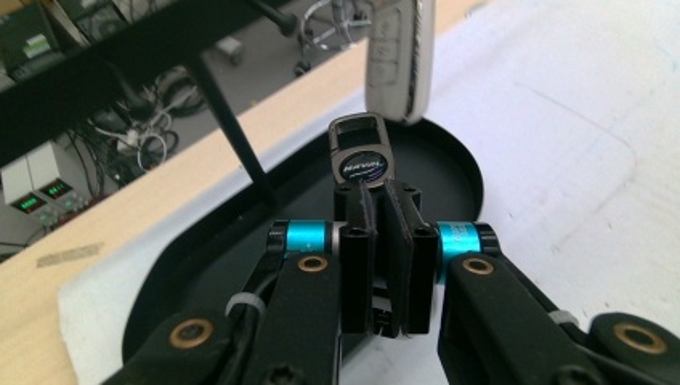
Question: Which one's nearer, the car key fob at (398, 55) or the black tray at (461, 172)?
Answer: the car key fob

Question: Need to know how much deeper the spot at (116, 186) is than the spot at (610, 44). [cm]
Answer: about 82.0 cm

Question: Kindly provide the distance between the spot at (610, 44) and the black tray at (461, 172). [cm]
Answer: about 23.8 cm

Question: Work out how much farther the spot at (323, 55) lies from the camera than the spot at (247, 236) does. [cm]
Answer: about 105.6 cm

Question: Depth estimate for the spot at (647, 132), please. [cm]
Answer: about 30.3 cm

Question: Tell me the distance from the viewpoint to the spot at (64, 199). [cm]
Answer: about 110.9 cm

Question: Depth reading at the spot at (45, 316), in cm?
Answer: about 31.2 cm

